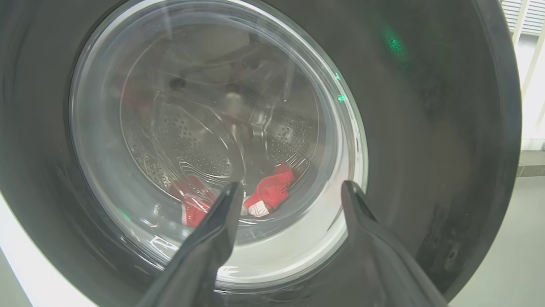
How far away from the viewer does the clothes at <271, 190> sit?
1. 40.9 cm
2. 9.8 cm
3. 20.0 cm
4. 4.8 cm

1

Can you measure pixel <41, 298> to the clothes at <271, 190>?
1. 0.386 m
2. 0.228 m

1

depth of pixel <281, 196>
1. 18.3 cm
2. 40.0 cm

2

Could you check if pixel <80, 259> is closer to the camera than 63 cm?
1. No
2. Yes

2

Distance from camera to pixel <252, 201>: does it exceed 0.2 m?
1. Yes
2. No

1

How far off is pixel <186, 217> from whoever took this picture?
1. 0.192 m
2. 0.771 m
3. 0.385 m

3

